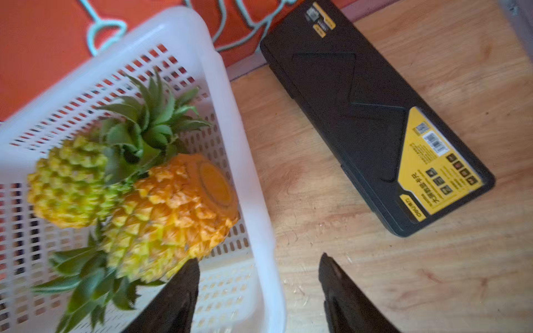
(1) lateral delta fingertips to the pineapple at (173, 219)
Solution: 0.073 m left
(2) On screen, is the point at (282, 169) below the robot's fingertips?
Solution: no
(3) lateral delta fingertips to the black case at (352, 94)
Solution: 0.092 m right
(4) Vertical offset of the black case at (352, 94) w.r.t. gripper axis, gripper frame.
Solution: 0.061 m up
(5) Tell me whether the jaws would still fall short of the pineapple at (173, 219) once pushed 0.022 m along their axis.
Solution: yes
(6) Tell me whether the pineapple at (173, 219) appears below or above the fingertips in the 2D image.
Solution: above
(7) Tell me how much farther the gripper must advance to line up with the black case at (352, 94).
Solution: roughly 0.137 m
